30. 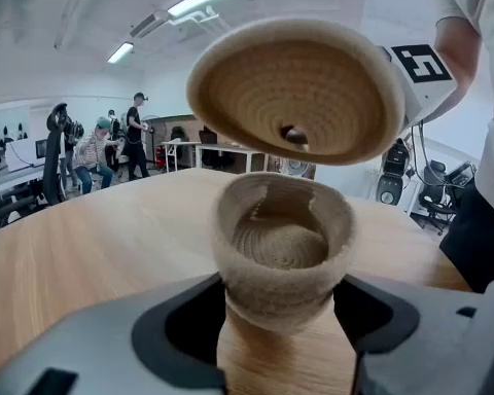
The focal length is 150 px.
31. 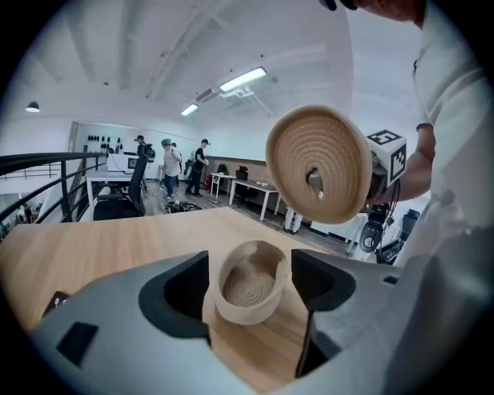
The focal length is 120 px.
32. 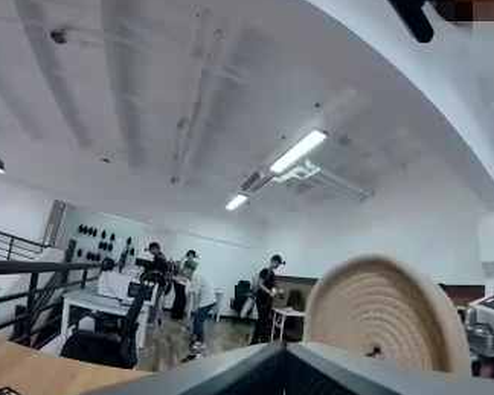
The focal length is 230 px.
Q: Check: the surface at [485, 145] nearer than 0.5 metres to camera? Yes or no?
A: no
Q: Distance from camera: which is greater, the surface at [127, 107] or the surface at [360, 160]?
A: the surface at [127, 107]
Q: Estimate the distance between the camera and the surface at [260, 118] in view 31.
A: approx. 3.24 metres
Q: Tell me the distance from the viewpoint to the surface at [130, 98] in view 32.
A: approx. 3.53 metres
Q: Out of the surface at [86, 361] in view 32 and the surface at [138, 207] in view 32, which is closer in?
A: the surface at [86, 361] in view 32
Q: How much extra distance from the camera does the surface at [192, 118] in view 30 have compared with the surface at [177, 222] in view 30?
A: approx. 3.36 metres
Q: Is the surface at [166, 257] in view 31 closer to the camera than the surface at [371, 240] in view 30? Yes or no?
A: no
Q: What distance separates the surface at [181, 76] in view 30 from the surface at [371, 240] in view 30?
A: approx. 4.79 metres
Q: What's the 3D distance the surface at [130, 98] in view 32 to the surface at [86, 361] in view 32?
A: approx. 3.62 metres
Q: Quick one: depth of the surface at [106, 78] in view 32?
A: approx. 3.25 metres
